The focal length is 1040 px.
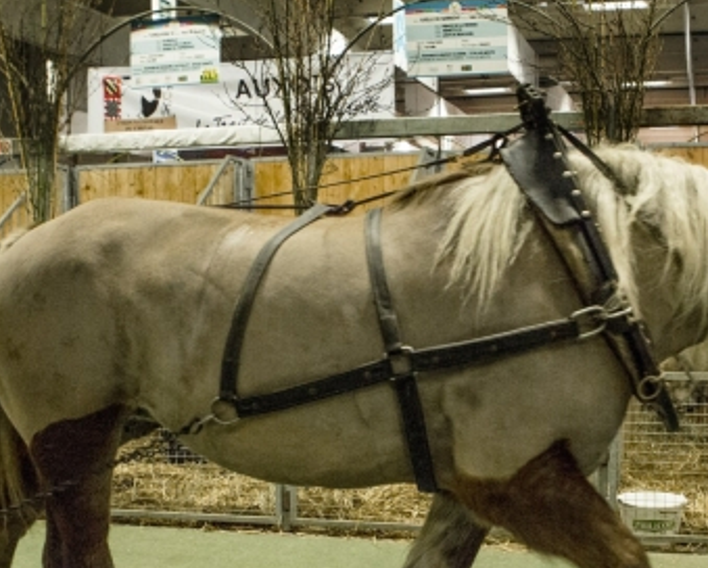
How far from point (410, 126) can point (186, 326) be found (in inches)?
118

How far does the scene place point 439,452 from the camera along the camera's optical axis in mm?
2387

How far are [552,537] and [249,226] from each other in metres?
1.08

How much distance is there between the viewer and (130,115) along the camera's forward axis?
25.8 ft

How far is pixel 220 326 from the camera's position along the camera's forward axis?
2.52m

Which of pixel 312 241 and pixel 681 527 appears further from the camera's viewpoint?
pixel 681 527

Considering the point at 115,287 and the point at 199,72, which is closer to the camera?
the point at 115,287

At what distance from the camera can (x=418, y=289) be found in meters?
2.39

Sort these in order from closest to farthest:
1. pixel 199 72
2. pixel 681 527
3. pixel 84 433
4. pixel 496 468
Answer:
1. pixel 496 468
2. pixel 84 433
3. pixel 681 527
4. pixel 199 72

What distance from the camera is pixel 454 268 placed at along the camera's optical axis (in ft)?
7.75

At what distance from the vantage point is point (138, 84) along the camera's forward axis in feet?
20.4

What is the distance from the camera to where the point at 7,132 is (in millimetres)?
10449

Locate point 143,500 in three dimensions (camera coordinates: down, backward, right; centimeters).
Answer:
(112, -534, -110)

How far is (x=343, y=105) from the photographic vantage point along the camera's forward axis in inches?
203

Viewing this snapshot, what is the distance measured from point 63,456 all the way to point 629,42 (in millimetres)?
3103

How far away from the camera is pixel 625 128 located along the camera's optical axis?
4.68 m

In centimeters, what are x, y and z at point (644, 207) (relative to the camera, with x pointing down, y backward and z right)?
(-17, -238, 65)

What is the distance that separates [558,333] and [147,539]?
10.4 ft

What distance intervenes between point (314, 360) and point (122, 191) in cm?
456

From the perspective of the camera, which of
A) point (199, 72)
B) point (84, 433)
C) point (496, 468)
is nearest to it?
point (496, 468)

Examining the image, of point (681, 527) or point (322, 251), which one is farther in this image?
point (681, 527)

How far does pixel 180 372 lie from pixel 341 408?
0.44 metres

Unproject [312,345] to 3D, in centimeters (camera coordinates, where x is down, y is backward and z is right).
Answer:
(14, -243, -10)
